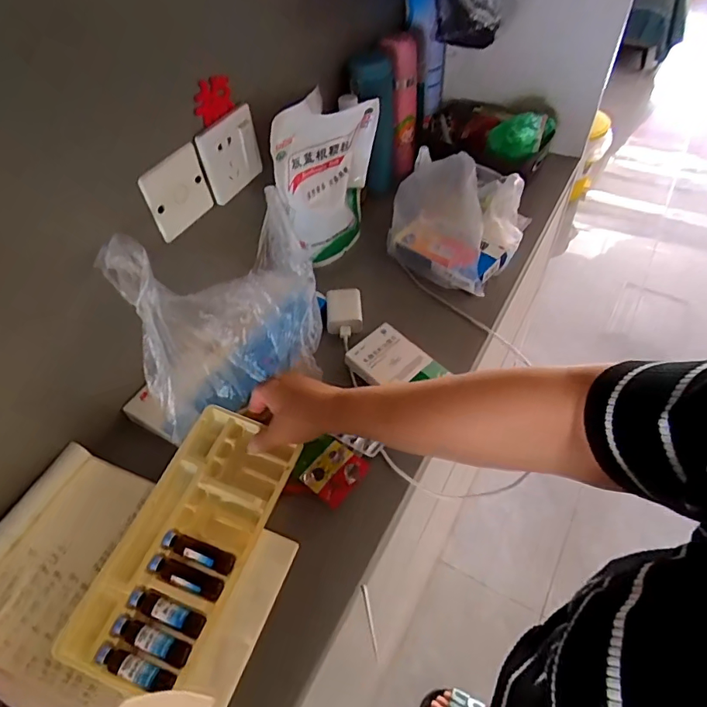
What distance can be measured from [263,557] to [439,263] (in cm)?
43.2

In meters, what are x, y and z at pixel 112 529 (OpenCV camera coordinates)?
(-0.241, 0.176, 0.488)

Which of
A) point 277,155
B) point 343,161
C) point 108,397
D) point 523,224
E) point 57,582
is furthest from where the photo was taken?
point 523,224

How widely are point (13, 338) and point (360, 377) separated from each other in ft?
1.163

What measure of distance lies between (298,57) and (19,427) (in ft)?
1.853

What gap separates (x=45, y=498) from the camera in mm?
489

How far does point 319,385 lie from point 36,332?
0.913ft

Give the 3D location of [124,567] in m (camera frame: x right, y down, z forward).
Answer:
(-0.209, 0.194, 0.446)

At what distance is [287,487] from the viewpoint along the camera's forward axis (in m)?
0.499

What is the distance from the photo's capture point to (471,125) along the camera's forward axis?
0.762m

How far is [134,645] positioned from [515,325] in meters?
0.888

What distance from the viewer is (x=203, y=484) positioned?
0.490m

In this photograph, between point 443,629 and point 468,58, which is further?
point 443,629

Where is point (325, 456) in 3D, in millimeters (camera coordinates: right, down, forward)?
(-29, 109, 514)

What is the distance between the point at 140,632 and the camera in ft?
1.344

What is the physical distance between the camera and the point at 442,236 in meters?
0.691

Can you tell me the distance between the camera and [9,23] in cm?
64.5

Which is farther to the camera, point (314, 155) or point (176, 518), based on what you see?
point (314, 155)

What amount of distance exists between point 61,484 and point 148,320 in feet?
0.637

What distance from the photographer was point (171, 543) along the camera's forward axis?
0.457 meters

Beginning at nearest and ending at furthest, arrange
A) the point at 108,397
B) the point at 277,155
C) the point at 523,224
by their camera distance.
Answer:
the point at 108,397
the point at 277,155
the point at 523,224

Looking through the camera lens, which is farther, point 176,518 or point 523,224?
point 523,224

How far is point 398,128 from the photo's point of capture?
76.3 centimetres
